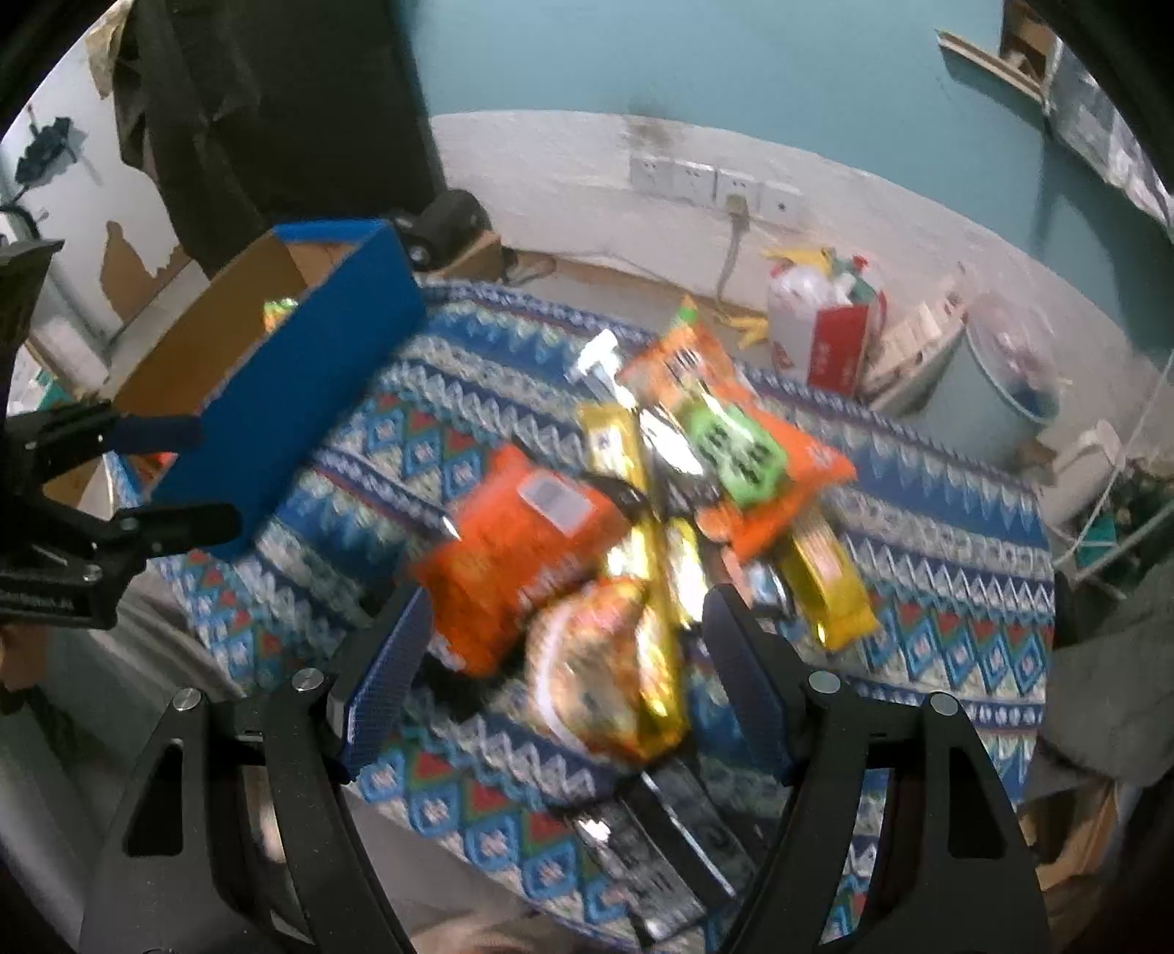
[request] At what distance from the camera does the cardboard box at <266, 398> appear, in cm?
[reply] I'd estimate 28.3 centimeters.
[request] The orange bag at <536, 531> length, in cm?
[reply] My estimate is 10.5 centimeters.
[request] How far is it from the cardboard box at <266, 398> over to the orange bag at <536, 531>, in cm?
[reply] Roughly 23.5 centimeters in a straight line.
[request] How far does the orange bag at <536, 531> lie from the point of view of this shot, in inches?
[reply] Depth: 8.7 inches.
